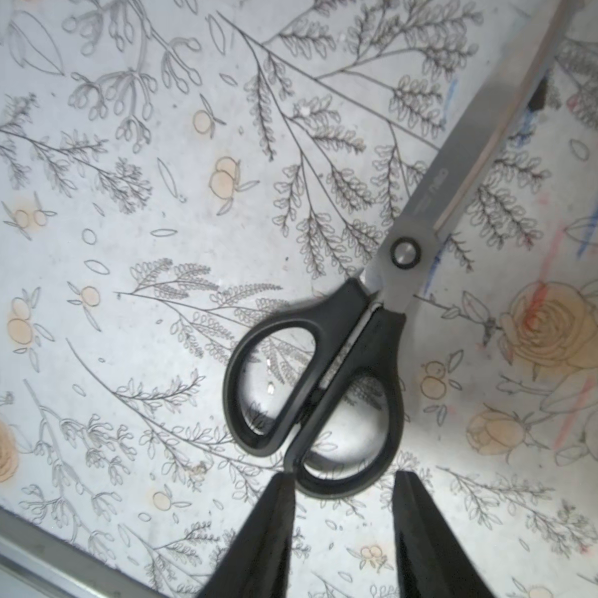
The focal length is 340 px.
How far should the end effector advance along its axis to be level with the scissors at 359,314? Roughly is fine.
The forward offset of the scissors at 359,314 from the gripper's fingertips along the tool axis is 4 cm.
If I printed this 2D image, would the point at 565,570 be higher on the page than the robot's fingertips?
No.
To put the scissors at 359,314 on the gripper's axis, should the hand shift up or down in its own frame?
In the gripper frame, pointing straight at the scissors at 359,314 requires the gripper to move up.
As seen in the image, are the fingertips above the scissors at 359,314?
No.
